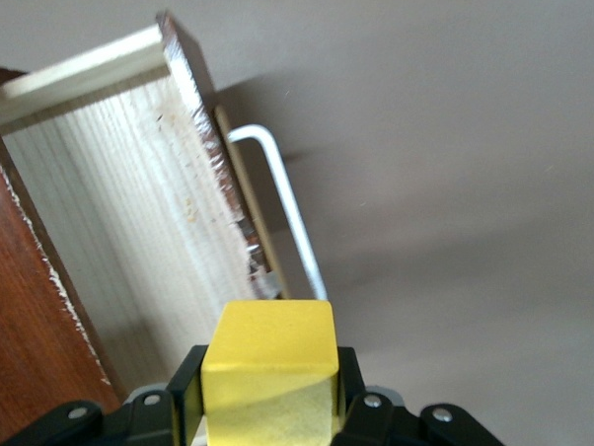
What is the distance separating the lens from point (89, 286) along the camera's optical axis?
0.359 m

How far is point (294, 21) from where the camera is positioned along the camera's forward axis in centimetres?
40.9

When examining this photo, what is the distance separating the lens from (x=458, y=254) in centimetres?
45.5

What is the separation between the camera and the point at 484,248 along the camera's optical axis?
0.451 meters

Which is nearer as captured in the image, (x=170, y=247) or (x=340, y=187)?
(x=170, y=247)

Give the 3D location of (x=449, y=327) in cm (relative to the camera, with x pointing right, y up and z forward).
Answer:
(19.3, -13.2, 47.7)

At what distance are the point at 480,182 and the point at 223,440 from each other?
0.400m

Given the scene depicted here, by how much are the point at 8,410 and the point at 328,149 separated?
376mm

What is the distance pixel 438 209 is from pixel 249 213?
0.834 feet

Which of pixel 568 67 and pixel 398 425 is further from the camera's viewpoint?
pixel 568 67

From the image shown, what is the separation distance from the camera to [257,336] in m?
0.148

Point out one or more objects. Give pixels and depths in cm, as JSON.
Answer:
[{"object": "yellow block", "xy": [270, 371], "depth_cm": 12.9}]

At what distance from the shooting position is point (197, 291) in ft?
1.166

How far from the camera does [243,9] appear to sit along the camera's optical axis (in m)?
0.409

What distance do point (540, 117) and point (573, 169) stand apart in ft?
0.235

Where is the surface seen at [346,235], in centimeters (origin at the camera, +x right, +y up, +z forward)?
(6.0, -1.5, 45.8)

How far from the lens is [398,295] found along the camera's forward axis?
1.548 feet

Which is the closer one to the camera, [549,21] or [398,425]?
[398,425]
